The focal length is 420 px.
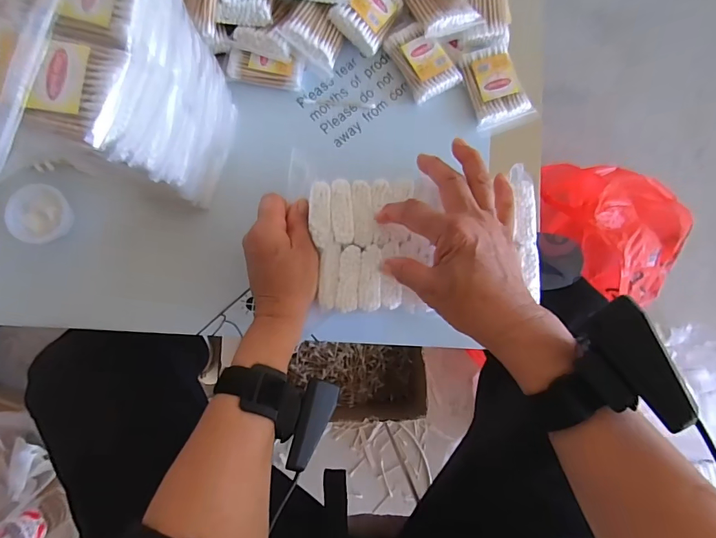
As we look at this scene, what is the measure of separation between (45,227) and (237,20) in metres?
0.263

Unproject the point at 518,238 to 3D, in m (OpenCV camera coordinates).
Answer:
(0.139, -0.027, 0.364)

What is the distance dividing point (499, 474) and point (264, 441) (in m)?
0.218

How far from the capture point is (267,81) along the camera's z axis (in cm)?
42.1

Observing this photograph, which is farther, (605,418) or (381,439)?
(381,439)

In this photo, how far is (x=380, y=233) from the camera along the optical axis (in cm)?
35.7

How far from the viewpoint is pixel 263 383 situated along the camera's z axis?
12.00 inches

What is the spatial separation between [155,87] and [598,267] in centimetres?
88.9

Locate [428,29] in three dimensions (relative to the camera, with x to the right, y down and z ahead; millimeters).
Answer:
(71, -240, 419)

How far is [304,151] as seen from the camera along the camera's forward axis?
440 millimetres

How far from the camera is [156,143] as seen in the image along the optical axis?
0.282 meters

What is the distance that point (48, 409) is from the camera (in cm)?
36.8

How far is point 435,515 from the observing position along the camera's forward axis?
387 millimetres

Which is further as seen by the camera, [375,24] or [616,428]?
[375,24]

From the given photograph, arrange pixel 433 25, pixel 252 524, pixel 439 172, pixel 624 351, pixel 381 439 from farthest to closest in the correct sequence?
pixel 381 439, pixel 433 25, pixel 439 172, pixel 252 524, pixel 624 351

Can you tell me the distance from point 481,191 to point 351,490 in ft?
2.358

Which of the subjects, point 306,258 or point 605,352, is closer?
point 605,352

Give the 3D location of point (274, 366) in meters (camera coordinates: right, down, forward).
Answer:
(-0.064, 0.075, 0.319)

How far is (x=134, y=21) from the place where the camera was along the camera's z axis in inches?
9.19

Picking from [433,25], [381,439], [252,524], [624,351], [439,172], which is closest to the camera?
[624,351]

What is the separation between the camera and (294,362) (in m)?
0.808

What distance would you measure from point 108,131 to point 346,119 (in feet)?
0.840

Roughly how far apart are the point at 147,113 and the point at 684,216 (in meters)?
0.868
